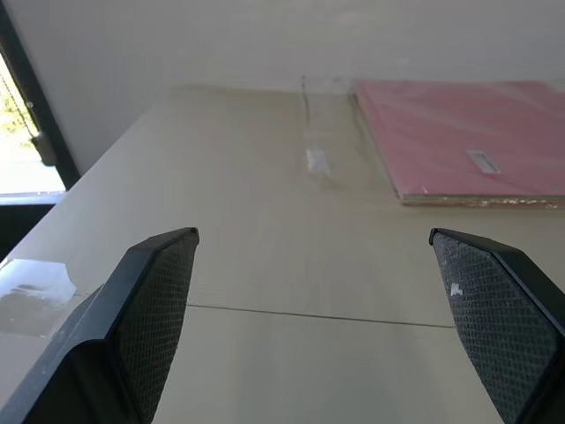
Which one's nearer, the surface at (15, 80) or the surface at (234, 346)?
The surface at (234, 346).
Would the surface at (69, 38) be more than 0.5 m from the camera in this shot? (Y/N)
Y.
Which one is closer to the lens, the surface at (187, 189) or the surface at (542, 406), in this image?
The surface at (542, 406).
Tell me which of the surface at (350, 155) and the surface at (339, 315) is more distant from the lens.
The surface at (350, 155).
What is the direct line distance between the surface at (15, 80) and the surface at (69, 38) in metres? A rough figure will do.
0.18 m.
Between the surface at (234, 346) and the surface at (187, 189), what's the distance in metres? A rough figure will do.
0.19 m.
